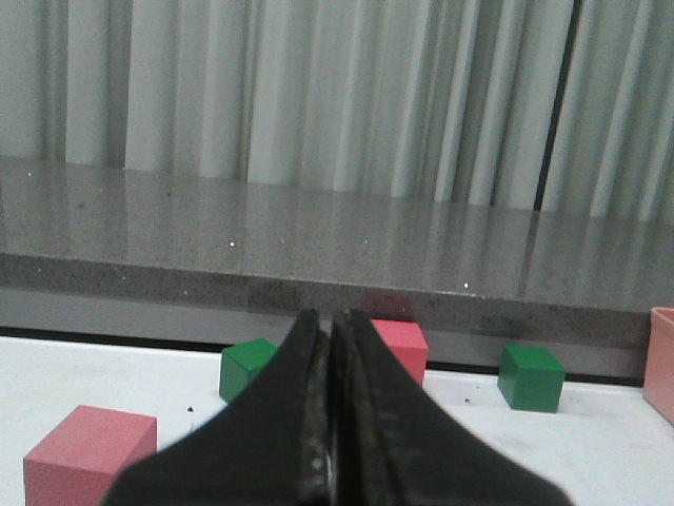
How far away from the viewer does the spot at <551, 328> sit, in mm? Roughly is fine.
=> 583
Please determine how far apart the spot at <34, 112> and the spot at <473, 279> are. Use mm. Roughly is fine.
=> 1014
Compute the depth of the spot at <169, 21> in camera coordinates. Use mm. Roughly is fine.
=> 1096
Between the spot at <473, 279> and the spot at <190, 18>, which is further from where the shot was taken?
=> spot at <190, 18>
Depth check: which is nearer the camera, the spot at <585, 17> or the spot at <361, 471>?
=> spot at <361, 471>
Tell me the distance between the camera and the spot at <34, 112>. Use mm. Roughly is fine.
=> 1130
